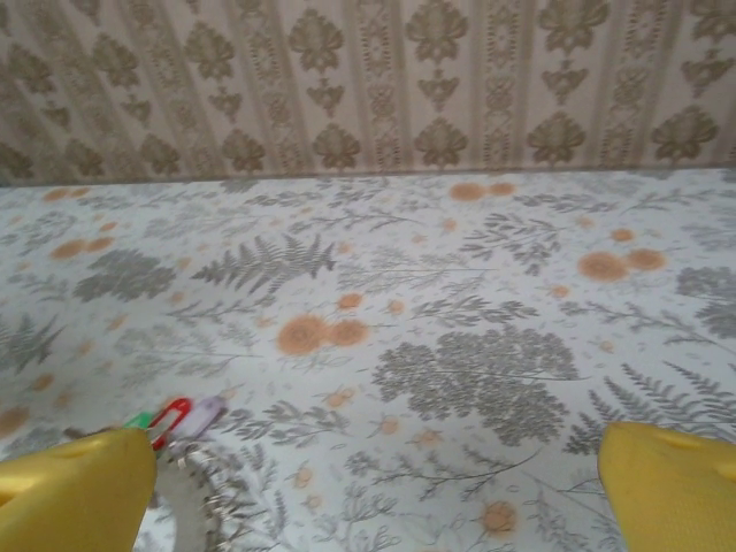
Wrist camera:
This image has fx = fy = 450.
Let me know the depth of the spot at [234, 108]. Looking through the camera, the spot at [234, 108] is about 60.8 cm away.
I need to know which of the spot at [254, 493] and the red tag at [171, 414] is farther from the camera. Between the spot at [254, 493] and the red tag at [171, 414], the object deeper in the scene is the red tag at [171, 414].
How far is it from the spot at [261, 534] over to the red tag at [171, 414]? As the crow flies, the spot at [261, 534] to the red tag at [171, 414] is 12.9 cm.
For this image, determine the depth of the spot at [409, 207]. Measured from the camera, the spot at [409, 207] is 52.9 cm away.
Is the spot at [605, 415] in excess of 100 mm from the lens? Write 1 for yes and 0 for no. 1
